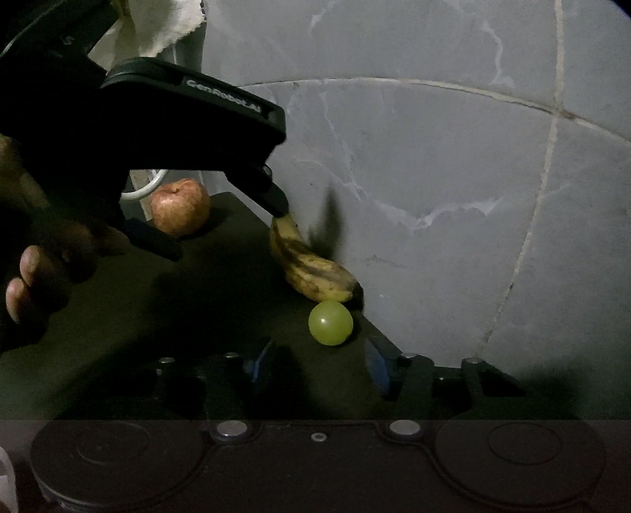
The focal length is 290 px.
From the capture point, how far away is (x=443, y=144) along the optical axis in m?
0.094

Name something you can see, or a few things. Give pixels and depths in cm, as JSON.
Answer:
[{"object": "grape", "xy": [330, 322], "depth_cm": 16.9}]

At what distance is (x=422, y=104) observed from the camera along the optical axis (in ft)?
0.305

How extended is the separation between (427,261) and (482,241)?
0.034 m

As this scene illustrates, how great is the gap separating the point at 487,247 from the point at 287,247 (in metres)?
0.143

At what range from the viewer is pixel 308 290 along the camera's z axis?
0.191 m

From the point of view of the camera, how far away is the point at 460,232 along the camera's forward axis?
10.5 centimetres

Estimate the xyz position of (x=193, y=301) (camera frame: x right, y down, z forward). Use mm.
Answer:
(-99, 24, 218)

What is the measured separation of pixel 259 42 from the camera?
163 millimetres

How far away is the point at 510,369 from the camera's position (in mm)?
104

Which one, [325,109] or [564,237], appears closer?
[564,237]

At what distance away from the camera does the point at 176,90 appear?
0.084 metres

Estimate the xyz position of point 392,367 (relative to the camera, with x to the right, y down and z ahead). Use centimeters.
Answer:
(2.5, 3.2, 9.5)

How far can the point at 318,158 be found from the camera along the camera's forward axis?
0.170 meters

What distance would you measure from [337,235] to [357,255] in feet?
0.067

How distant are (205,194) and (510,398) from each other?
30.8 cm

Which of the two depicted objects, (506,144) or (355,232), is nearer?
(506,144)

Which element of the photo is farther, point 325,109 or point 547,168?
point 325,109
